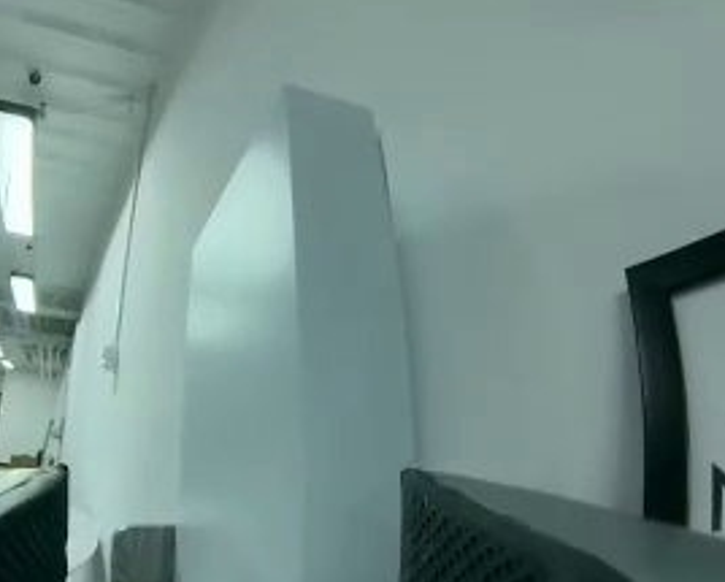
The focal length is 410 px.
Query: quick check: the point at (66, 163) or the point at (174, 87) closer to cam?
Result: the point at (174, 87)
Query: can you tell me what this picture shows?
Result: it shows an indoor space seen from a low angle, with a tall smooth pale box-shaped object by a white wall, a black frame on the right, dark textured gripper fingers at the bottom and ceiling lights on the left.
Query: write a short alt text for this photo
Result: a tall pale cabinet-like box stands against a white wall, with part of a black frame at the right.
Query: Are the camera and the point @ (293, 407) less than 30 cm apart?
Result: yes
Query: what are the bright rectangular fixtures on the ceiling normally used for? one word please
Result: lighting
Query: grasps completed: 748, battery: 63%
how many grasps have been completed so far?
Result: 748 grasps have been completed.
